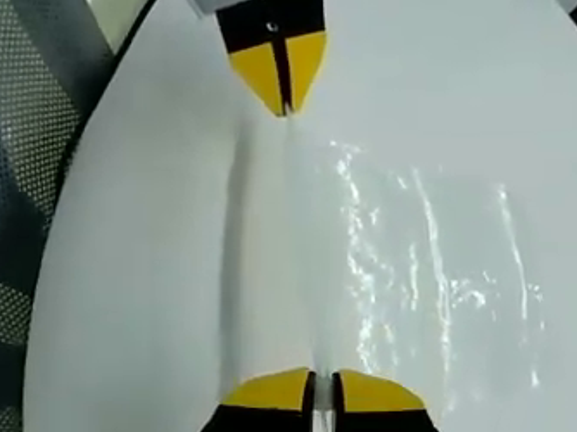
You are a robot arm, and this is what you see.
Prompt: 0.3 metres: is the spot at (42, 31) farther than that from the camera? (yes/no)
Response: No

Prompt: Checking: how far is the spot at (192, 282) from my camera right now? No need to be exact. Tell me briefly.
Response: The camera sees the spot at (192, 282) at a depth of 0.18 metres.

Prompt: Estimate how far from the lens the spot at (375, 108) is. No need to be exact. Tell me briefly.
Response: The spot at (375, 108) is at a depth of 0.27 metres.

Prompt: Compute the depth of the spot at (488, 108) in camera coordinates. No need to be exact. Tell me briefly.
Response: From the lens, the spot at (488, 108) is about 0.33 metres away.

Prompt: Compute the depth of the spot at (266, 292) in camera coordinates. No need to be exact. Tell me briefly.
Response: Seen from the camera, the spot at (266, 292) lies at a depth of 0.18 metres.

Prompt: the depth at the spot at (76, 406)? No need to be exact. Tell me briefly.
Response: The spot at (76, 406) sits 0.13 metres from the camera.

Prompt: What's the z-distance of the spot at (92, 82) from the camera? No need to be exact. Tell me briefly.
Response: In camera coordinates, the spot at (92, 82) has a depth of 0.22 metres.

